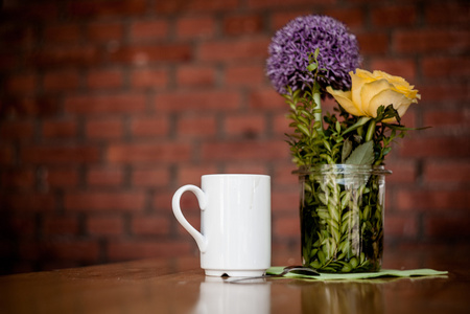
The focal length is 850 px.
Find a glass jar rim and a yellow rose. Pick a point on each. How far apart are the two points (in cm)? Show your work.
Glass jar rim: pixel (342, 170), depth ≈ 83.6 cm
Yellow rose: pixel (375, 93), depth ≈ 82.7 cm
Offset across the image ≈ 8.1 cm
Depth offset = 83.6 - 82.7 = 0.9 cm
Total distance = √(offset across the image² + depth offset²) = √(8.1² + 0.9²) = 8.1 cm
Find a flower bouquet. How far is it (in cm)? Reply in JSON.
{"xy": [337, 139], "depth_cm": 84.9}
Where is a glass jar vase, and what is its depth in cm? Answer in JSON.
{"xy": [342, 217], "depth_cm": 83.2}
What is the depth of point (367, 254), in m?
0.842
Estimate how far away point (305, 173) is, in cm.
85.7
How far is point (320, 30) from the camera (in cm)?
87.3
